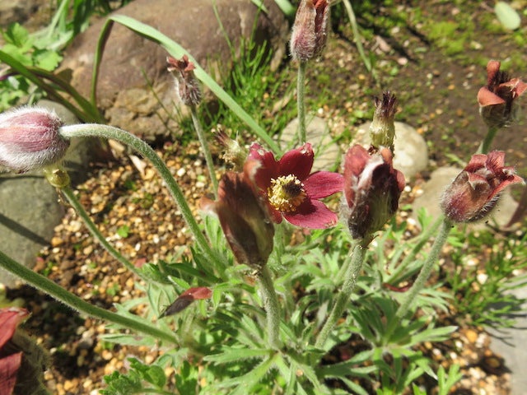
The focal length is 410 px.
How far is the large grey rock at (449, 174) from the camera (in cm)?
48.8
